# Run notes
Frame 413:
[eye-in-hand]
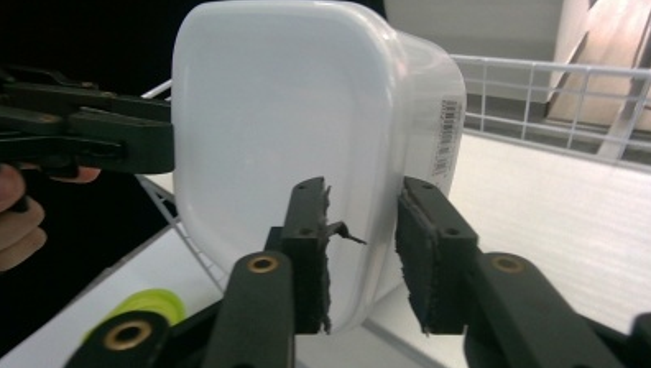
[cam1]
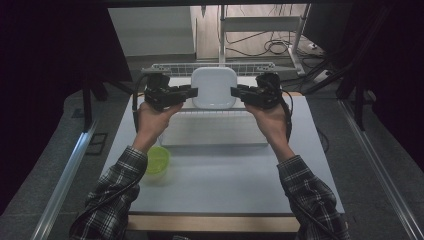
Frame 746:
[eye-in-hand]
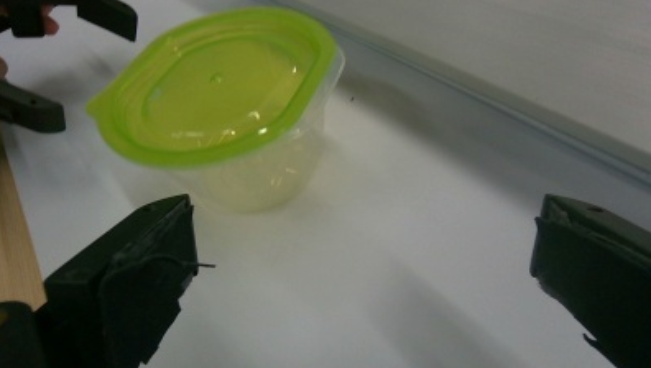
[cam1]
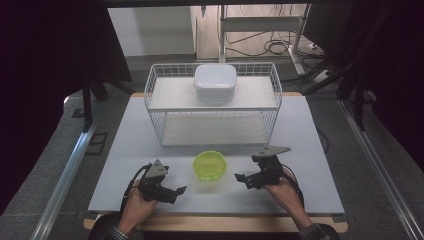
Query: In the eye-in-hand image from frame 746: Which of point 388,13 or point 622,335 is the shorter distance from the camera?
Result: point 622,335
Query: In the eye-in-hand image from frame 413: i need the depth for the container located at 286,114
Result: Depth: 136 millimetres.
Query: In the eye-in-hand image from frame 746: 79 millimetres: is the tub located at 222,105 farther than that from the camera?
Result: Yes
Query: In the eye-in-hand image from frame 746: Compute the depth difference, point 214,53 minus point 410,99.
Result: My estimate is -36 millimetres.
